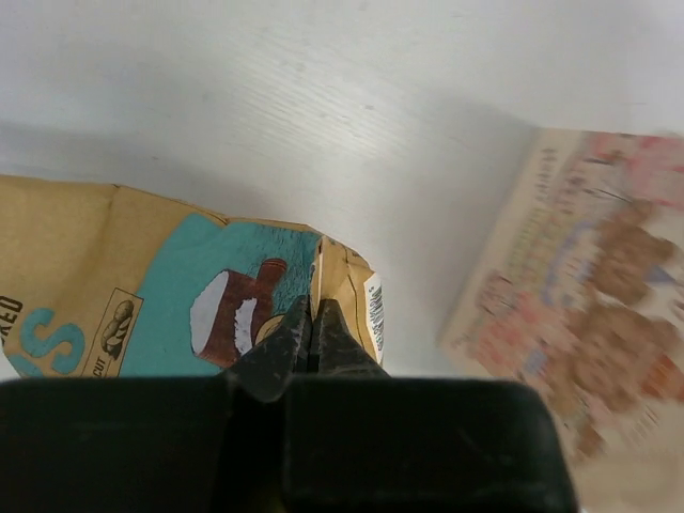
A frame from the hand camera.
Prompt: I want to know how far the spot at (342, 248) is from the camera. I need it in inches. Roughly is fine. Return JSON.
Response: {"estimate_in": 6}

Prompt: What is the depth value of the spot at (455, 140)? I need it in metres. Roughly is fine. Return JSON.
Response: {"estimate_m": 0.33}

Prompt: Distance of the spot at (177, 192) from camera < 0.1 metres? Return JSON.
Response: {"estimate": false}

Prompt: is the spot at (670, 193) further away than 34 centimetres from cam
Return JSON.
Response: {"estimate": false}

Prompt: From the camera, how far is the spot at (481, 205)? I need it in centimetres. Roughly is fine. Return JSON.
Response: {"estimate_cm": 35}

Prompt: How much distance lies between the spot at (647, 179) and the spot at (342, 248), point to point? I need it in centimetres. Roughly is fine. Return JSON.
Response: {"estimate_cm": 22}

